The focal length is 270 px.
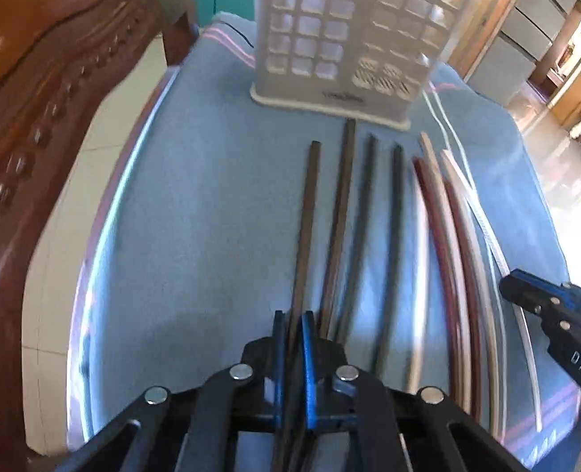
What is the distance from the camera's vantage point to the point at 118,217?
0.114m

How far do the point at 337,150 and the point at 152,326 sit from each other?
15.5 cm

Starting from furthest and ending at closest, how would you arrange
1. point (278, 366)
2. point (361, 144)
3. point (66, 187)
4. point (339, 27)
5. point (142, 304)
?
point (66, 187) > point (361, 144) > point (339, 27) > point (142, 304) > point (278, 366)

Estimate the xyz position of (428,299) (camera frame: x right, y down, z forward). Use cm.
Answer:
(7.8, 3.5, 13.7)

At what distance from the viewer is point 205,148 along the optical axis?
6.18 inches

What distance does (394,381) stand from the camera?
0.115 metres

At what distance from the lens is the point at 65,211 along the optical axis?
0.573 m

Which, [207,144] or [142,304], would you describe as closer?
[142,304]

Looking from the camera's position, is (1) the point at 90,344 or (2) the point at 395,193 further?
(2) the point at 395,193

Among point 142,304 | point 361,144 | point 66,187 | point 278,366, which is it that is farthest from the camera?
point 66,187

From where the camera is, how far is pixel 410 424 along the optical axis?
0.192 feet

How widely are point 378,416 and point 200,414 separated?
44mm

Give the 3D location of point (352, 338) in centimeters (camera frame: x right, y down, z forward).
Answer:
(3.0, 4.9, 12.3)

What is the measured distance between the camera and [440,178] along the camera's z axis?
181 millimetres

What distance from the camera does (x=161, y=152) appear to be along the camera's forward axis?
0.137m

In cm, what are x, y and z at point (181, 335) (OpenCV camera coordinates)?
(-4.9, 4.4, 11.0)

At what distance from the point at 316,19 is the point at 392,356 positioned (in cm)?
20.0

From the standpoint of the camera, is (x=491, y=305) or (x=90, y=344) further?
(x=491, y=305)

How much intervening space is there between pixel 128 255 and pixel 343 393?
4.21 inches

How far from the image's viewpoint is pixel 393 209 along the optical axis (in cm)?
16.3

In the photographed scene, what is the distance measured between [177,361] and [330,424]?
0.075 meters

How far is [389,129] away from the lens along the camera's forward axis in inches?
7.98

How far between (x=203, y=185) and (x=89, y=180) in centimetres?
72.4
